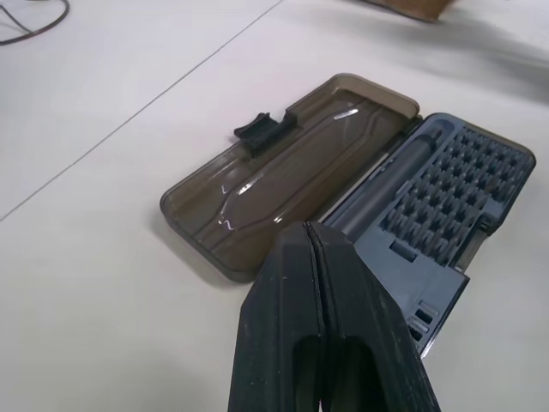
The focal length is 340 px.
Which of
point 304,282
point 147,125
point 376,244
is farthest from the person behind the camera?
point 147,125

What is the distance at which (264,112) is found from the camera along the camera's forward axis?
0.945 feet

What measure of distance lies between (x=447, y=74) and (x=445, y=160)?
13.8 cm

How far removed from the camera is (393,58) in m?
0.344

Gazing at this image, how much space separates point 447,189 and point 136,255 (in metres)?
0.200

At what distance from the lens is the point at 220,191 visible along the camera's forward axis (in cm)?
22.9

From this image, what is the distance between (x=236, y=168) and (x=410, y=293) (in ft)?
0.457

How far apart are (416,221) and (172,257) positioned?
0.148 m

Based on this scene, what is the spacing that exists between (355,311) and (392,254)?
14.0 centimetres

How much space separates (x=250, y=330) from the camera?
6.1cm

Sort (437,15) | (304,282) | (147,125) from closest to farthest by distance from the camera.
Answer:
(304,282) → (147,125) → (437,15)

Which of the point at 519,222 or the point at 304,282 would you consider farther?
the point at 519,222

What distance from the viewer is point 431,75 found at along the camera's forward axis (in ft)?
1.060

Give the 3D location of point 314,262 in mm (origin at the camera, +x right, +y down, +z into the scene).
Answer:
(8, 12, 72)

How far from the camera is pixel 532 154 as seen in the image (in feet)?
0.798

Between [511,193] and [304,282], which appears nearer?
[304,282]

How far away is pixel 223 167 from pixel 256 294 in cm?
18.6

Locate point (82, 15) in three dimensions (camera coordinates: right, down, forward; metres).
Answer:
(-0.240, -0.239, 0.418)

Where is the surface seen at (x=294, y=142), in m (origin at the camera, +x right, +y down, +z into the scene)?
(0.015, -0.050, 0.261)

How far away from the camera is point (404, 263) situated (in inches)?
7.35

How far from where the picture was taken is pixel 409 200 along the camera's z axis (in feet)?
0.702

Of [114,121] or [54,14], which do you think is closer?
[114,121]

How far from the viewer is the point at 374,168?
0.243 metres
